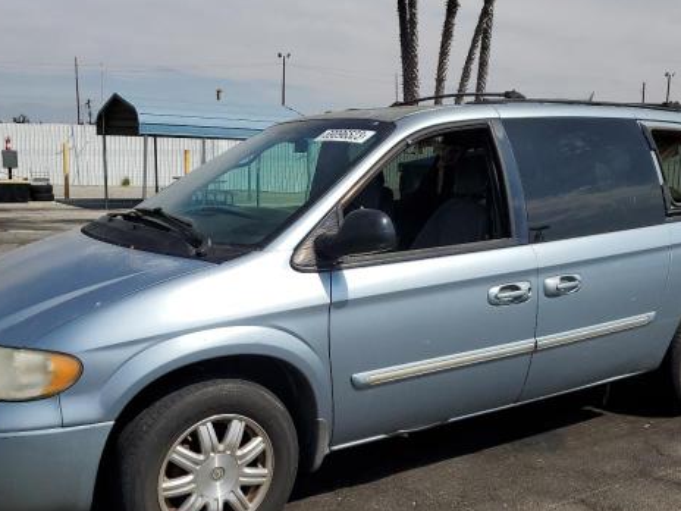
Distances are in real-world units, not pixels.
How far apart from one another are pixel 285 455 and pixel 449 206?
1461 mm

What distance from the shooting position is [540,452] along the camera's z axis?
434cm

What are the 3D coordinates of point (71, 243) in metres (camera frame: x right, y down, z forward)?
(-1.24, -0.06, 3.81)

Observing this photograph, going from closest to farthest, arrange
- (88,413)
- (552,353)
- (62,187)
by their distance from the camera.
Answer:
(88,413), (552,353), (62,187)

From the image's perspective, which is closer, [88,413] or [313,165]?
[88,413]

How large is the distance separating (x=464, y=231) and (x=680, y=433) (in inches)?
75.5

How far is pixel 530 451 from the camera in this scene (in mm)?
4354

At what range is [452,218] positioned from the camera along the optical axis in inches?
154

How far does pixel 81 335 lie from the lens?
9.31ft

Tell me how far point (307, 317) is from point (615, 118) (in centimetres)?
230

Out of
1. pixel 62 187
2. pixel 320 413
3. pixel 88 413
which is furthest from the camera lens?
pixel 62 187

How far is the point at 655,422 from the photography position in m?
4.84

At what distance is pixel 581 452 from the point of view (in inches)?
171

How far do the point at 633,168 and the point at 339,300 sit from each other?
6.66 ft

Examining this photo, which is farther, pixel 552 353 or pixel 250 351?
pixel 552 353

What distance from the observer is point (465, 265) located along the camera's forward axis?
366 centimetres

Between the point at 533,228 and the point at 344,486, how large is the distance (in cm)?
151

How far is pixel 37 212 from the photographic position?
20.3 meters

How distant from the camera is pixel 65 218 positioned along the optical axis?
18.6m

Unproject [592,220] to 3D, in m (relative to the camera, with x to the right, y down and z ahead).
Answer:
(1.25, -0.17, 4.15)

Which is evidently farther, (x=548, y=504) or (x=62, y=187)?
(x=62, y=187)

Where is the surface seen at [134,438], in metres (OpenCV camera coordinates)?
(-0.72, 0.64, 2.90)

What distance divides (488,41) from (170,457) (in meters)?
19.4
